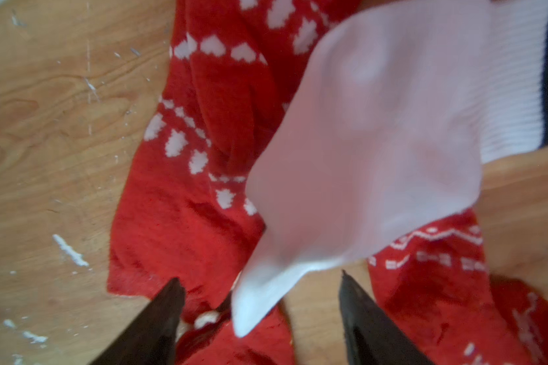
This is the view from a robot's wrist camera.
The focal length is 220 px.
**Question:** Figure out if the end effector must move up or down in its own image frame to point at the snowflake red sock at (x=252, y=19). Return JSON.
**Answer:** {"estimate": "up"}

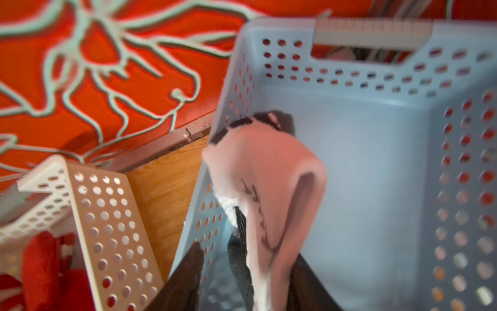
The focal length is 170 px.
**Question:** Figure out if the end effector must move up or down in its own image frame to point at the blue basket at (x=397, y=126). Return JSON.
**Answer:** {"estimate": "up"}

